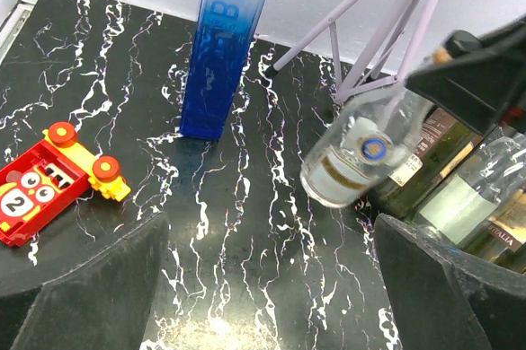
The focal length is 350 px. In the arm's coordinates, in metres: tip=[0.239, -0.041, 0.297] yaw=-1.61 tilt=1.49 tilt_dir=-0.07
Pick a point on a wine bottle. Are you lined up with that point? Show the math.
Wine bottle: at (360, 154)
Where the gripper would land if lowered vertically: (184, 340)
Offset right in the image ~ 0.133 m
Offset up in the image ~ 0.158 m
Image right, in the arm's axes = (cos(yaw), sin(yaw)) = (cos(-1.61), sin(-1.61)) = (-0.039, -0.999)
Image up, in the arm's axes = (-sin(yaw), cos(yaw)) = (0.999, -0.039)
Move = offset right * image right + offset up * image up = 0.133 * (-0.039, -0.999) + 0.158 * (0.999, -0.039) = (0.153, -0.139) m
New position = tip + move = (0.239, -0.041) + (0.153, -0.139) = (0.392, -0.180) m
Length of the move = sqrt(0.153**2 + (-0.139)**2) = 0.207 m
Lined up (within 0.02 m)? 0.207 >= 0.02, so no
